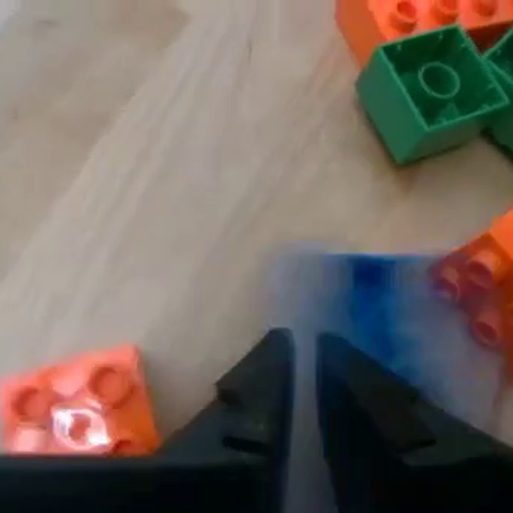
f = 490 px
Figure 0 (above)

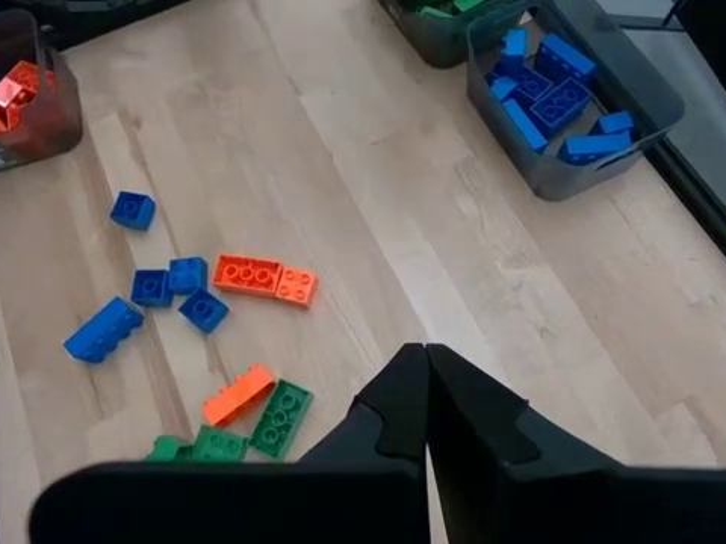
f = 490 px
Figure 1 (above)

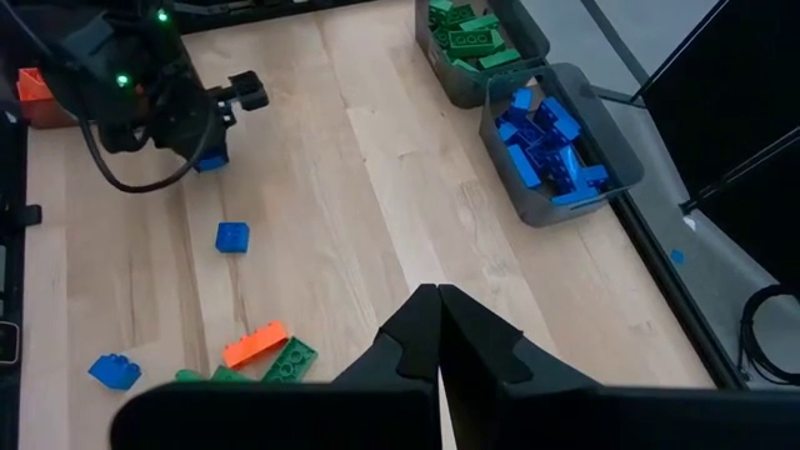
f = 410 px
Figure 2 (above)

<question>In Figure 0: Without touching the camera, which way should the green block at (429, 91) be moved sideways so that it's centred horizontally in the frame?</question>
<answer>left</answer>
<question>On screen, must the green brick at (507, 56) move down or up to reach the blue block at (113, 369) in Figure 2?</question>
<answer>down</answer>
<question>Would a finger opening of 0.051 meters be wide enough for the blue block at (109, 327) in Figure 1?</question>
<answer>Yes</answer>
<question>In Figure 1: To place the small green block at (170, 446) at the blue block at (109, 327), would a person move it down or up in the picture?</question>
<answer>up</answer>
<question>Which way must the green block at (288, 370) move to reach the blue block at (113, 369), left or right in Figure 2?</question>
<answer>left</answer>
